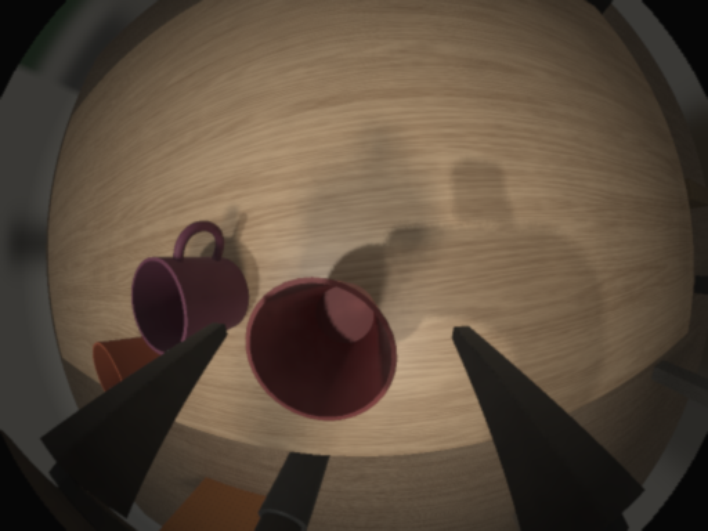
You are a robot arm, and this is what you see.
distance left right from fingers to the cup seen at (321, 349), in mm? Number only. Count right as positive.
-23
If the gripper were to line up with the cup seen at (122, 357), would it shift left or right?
left
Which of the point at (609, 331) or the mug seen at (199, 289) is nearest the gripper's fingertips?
mug seen at (199, 289)
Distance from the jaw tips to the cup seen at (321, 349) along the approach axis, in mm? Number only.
93
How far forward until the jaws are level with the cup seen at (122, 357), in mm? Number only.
45
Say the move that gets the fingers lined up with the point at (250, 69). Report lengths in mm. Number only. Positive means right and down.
(-139, -241)
